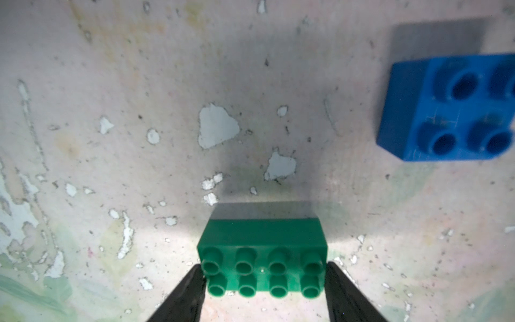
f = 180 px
Question: If a tool sweeps the blue square brick located at [451, 109] leftward in the camera image, does the blue square brick located at [451, 109] get closer to the green oblong brick located at [261, 245]?
Answer: Yes.

Question: If the blue square brick located at [451, 109] tows the green oblong brick located at [261, 245] behind it, which way is the pair heading in the image, right or left?
Answer: Right.

Question: Sweeping upward from the bottom border of the picture, would the green oblong brick located at [261, 245] be reached before the blue square brick located at [451, 109]?
Answer: Yes.

